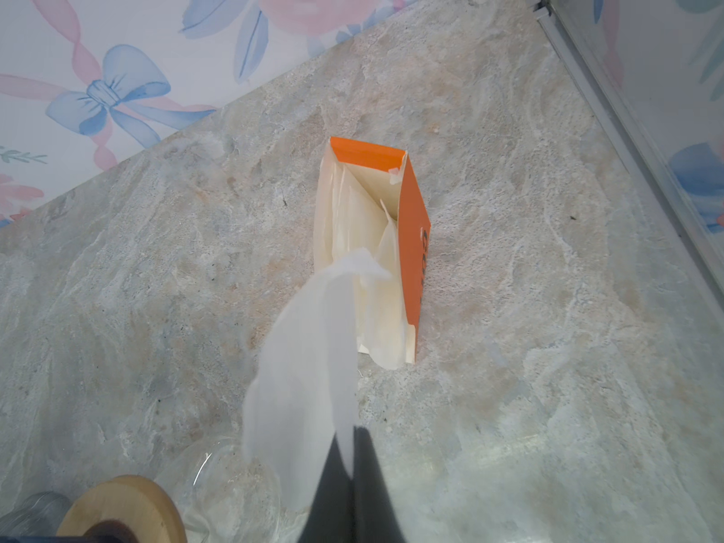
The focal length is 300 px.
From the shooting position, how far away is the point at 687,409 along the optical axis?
0.235 m

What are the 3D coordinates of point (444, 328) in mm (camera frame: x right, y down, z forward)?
(74, 49, 282)

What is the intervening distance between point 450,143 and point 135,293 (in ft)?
1.316

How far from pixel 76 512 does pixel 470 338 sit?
0.310 metres

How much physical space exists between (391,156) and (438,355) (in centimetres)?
17.4

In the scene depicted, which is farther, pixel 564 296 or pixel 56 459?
pixel 56 459

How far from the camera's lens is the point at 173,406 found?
1.072ft

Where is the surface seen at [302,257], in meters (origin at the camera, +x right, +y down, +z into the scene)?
(-0.065, -0.014, 0.326)

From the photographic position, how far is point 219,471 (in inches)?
11.88

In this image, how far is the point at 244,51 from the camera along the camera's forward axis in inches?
13.53

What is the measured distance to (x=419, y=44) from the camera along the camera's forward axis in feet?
1.126

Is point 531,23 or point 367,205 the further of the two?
point 531,23

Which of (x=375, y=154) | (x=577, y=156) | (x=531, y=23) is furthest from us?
(x=531, y=23)

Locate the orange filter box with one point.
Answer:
(412, 235)

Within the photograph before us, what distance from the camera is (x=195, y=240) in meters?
0.361

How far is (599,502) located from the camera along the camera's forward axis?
0.772ft

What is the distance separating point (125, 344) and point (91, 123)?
25.6cm

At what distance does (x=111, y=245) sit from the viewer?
38.9 cm
